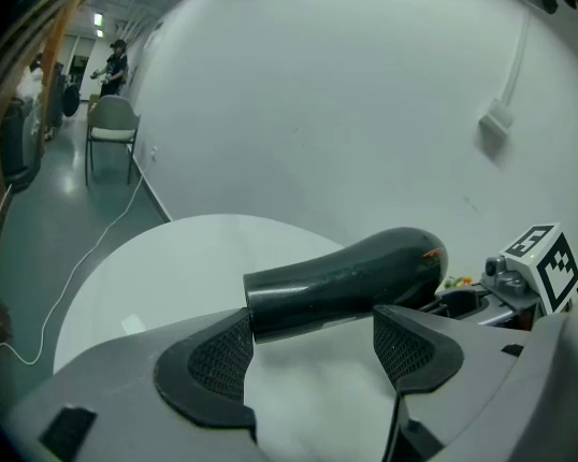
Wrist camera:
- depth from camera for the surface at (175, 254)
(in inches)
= 8.2
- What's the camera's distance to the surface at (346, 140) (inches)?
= 16.5
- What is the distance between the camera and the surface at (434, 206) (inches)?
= 13.2
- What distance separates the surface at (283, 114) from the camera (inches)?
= 19.7
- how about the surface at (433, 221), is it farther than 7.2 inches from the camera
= Yes.
